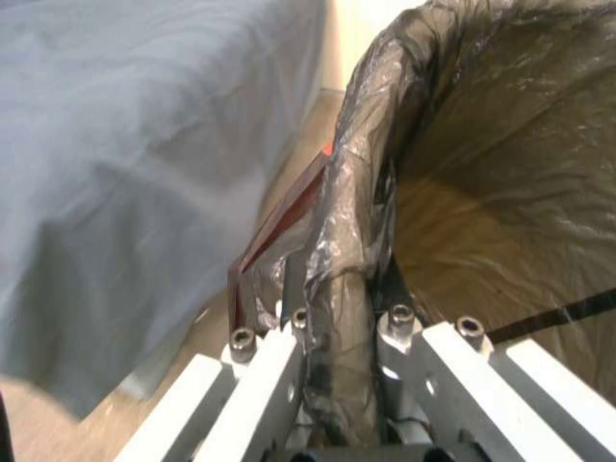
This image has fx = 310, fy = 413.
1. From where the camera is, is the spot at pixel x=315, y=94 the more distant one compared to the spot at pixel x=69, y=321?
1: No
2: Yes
2
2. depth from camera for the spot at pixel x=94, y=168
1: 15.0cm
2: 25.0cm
2
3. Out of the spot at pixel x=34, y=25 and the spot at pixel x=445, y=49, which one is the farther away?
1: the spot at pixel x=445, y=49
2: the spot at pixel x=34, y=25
2
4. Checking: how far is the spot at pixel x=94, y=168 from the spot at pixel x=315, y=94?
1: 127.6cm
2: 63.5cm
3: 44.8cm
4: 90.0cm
2
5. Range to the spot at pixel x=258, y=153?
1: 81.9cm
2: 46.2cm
2
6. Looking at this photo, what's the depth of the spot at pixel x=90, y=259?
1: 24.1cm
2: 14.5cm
1
